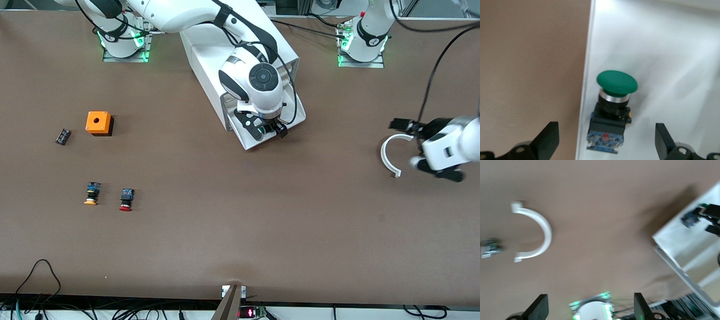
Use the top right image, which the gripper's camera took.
horizontal and vertical end effector correction for the drawer seen at (674, 48) = right by 6.2 centimeters, then up by 7.7 centimeters
jaw tip to the green-capped button seen at (616, 82) distance = 4.9 centimeters
depth to the drawer seen at (674, 48) = 15.3 centimeters
